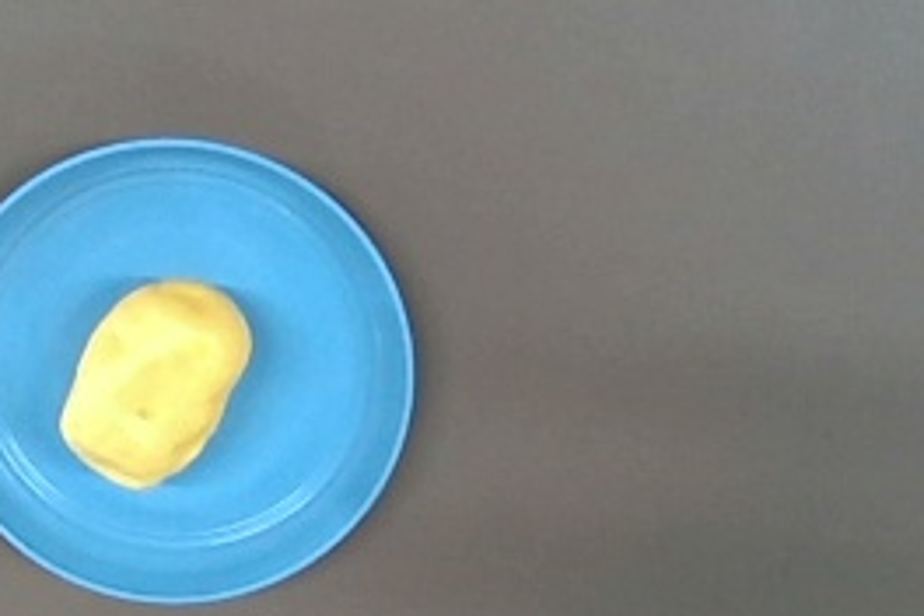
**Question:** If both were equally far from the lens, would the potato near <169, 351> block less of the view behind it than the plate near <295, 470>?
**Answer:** yes

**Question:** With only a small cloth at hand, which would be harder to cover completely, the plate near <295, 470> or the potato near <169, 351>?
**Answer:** the plate

